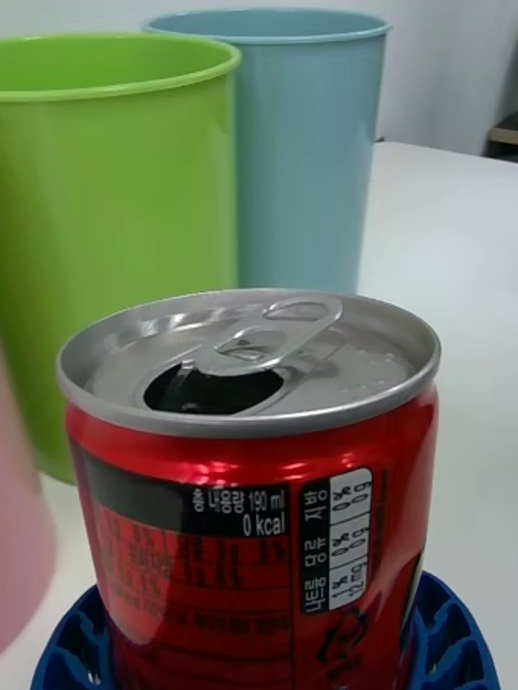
<question>Is the surface at [306, 258] further back in the scene than the surface at [89, 186]? Answer yes or no.</question>
<answer>yes</answer>
<question>Estimate depth: the surface at [73, 104]. No need to be exact. Reply in plain English.</question>
<answer>The picture puts the surface at [73, 104] at a depth of 23 cm.</answer>
<question>How far back from the lens is the surface at [483, 200]? No need to be exact. Reply in plain English.</question>
<answer>Measured from the camera, the surface at [483, 200] is 74 cm away.</answer>
<question>What is the depth value of the surface at [165, 99]? No need to be exact. Reply in plain English.</question>
<answer>The distance from the camera to the surface at [165, 99] is 25 cm.</answer>
<question>Along the viewing direction, how far away is the surface at [485, 70]? No need to be exact. Reply in plain English.</question>
<answer>The estimated depth of the surface at [485, 70] from the camera is 128 cm.</answer>
<question>For this image, determine the depth of the surface at [154, 171]. No need to be exact. Reply in plain English.</question>
<answer>The surface at [154, 171] has a depth from the camera of 26 cm.</answer>
